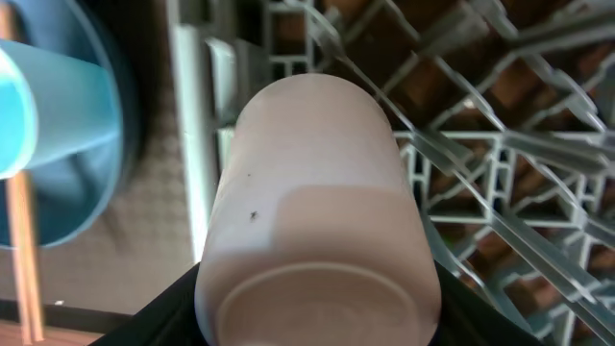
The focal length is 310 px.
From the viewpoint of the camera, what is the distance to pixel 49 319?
11.54 inches

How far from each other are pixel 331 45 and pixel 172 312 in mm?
174

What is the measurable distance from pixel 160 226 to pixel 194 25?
185mm

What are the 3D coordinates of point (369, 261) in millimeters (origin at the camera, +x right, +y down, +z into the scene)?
(13, 18, 62)

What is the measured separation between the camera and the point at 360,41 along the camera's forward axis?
19.4 cm

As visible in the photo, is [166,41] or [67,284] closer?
[166,41]

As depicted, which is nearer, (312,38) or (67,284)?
(312,38)

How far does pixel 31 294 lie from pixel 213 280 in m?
0.234

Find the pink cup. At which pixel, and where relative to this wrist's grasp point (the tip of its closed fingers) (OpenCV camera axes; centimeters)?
(317, 211), offset (0.3, -2.6, -3.0)

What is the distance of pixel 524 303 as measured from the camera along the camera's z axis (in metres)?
0.220

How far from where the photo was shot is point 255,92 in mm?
176

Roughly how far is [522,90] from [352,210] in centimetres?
18.1

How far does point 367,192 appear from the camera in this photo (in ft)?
0.236

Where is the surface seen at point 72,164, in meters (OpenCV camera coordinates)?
(-0.190, -0.005, 0.253)

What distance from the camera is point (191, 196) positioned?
13.5 centimetres

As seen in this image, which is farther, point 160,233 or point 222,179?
point 160,233

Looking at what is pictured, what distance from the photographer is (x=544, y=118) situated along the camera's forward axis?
0.604 feet

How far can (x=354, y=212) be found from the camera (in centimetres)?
6.6
